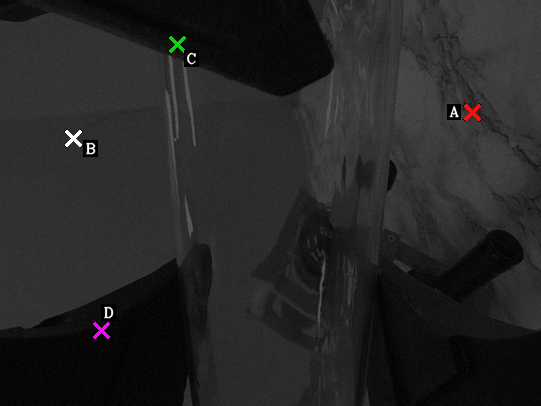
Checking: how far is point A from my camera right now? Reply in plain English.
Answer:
The camera depth at point A is 35.2 centimeters.
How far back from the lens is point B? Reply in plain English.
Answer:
From the viewpoint of this photo, point B is 71.6 centimeters away.
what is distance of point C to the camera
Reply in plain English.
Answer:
From the viewpoint of this photo, point C is 6.6 centimeters away.
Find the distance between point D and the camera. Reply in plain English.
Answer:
The z-distance from the camera to point D is 7.1 centimeters.
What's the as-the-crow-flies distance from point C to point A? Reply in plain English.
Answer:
Measured in 3D, the distance from point C to point A is 36.5 centimeters.
